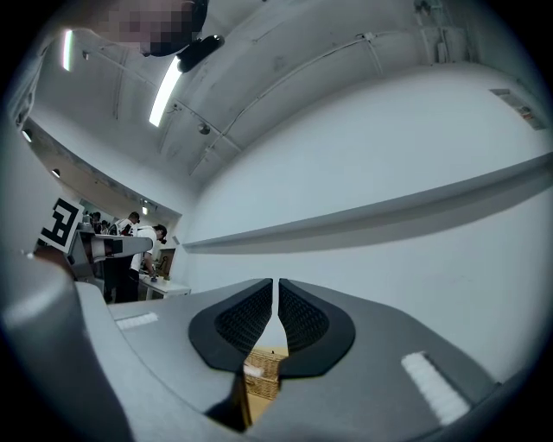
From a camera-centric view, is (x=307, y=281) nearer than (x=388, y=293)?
No

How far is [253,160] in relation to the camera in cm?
155.1

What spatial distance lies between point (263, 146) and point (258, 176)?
568 mm

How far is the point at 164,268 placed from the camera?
10.748 ft

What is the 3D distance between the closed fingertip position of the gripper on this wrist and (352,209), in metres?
0.61

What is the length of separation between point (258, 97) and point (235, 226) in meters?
1.53

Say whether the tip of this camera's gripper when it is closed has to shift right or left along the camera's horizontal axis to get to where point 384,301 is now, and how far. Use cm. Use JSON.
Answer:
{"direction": "right", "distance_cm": 49.7}

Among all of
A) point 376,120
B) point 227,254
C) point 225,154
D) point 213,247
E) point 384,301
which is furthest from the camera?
point 225,154

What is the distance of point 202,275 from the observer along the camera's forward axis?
1.50 meters

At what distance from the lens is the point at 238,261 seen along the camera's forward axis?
1.17 metres

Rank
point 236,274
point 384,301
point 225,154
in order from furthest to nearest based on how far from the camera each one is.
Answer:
point 225,154
point 236,274
point 384,301

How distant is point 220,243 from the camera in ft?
4.94

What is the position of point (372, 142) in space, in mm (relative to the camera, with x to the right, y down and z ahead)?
(587, -461, 630)

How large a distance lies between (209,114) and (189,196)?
5.904 feet

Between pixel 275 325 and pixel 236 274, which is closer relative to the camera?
pixel 275 325

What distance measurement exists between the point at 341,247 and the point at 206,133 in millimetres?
2136

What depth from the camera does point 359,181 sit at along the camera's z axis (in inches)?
23.63

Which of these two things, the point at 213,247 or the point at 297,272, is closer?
the point at 297,272

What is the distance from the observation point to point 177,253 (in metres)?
2.17

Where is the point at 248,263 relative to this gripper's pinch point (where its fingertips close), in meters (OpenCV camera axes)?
(-0.242, 0.353, 0.973)

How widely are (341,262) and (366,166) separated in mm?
543

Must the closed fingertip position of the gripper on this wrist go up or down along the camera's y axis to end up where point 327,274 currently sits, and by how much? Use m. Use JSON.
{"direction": "down", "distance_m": 0.269}

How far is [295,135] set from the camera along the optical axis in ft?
3.93

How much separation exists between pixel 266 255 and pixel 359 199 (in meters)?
0.75

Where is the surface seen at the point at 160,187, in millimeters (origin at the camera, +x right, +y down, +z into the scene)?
(-2439, -610, 2153)

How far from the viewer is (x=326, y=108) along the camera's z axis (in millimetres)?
1092

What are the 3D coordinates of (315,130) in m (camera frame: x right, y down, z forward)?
(0.347, -0.775, 1.024)
